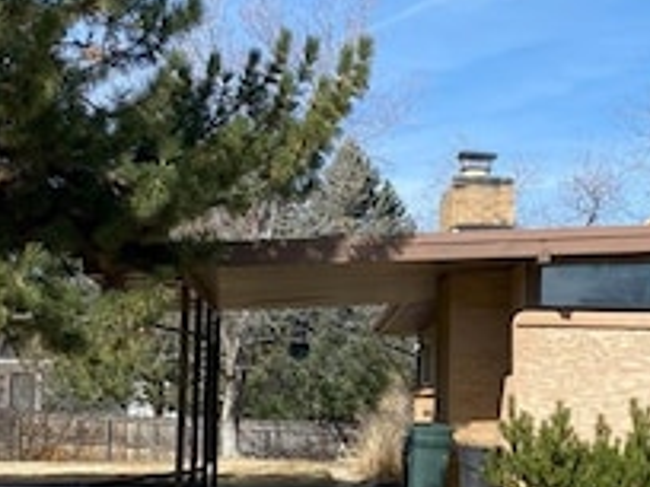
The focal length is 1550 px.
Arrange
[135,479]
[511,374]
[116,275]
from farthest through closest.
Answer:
[135,479] → [511,374] → [116,275]

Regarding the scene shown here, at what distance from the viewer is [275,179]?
14170 millimetres

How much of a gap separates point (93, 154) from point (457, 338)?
22.9 feet

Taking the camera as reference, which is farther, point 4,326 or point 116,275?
point 116,275

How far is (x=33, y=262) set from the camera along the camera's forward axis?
11585 mm

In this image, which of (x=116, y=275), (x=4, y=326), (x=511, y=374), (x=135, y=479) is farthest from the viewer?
(x=135, y=479)

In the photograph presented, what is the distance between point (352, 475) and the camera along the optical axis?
27605 mm

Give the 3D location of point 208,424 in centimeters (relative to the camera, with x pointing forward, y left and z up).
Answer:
(2094, 156, -245)

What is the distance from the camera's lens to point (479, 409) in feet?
61.1

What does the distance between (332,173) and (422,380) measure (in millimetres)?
15484

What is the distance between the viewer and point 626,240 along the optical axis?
49.9ft

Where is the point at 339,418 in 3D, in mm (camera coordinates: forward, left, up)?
(39474, -378, -4480)

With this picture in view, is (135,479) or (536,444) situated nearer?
(536,444)

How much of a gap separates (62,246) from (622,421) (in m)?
6.01

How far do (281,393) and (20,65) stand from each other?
28.7 metres

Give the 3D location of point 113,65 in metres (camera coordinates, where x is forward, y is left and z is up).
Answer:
(14.00, 1.88, 1.59)

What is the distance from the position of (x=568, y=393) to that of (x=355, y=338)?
24.6 m

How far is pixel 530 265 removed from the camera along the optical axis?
15.8m

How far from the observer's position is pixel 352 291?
809 inches

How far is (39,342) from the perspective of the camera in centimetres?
1207

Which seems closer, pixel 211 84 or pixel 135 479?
pixel 211 84

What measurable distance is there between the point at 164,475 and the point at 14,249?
14.1m

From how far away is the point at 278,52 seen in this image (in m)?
15.2
